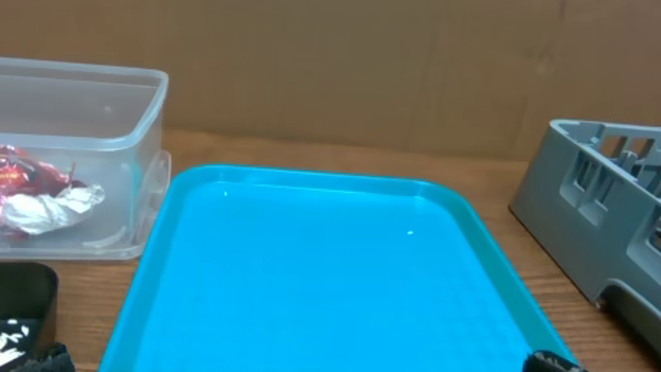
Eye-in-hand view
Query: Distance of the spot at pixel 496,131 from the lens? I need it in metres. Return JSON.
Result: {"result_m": 0.64}
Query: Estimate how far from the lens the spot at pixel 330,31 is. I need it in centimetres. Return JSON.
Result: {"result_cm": 56}
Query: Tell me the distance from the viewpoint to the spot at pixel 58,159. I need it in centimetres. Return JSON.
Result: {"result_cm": 31}
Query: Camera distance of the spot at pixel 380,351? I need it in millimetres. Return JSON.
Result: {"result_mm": 317}
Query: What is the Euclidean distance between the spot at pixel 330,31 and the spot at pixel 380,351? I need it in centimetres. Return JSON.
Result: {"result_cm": 38}
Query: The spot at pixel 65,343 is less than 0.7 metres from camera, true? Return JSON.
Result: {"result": true}
